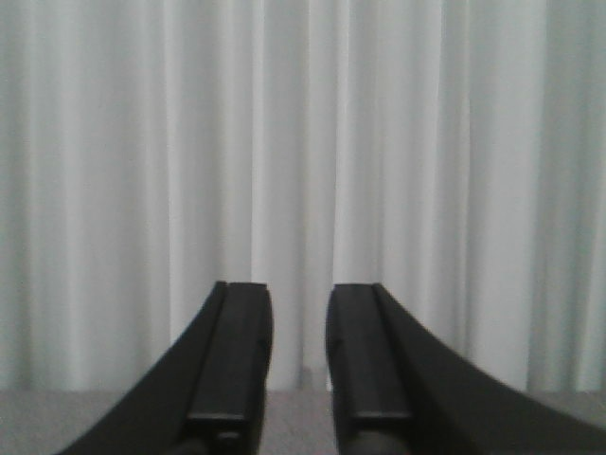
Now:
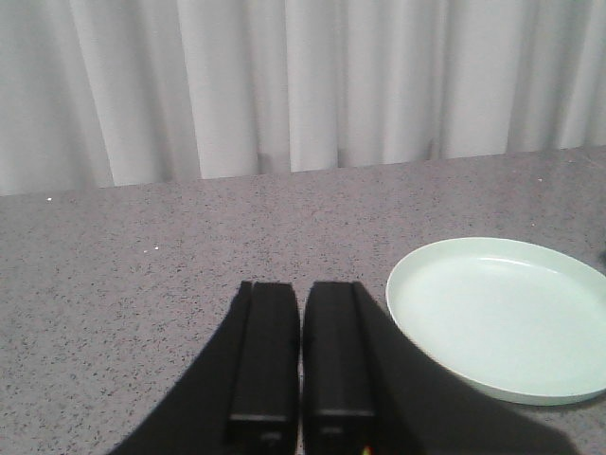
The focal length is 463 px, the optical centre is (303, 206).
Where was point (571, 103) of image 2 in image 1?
[583, 348]
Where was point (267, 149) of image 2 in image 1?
[309, 361]
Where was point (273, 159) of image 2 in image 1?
[313, 374]
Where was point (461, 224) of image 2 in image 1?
out of view
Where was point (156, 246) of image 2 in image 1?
out of view
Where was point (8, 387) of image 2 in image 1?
out of view
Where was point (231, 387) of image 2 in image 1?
on the gripper
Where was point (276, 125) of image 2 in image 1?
[317, 344]
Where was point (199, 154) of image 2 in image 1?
hidden
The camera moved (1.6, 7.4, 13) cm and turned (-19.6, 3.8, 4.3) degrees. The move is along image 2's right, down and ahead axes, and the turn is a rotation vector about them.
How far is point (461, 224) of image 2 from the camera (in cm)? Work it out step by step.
In image 1: out of view, so can't triangulate
Depth by eye ≈ 51.3 cm
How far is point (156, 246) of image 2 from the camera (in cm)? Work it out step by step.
In image 1: out of view, so can't triangulate
Depth by eye ≈ 50.7 cm
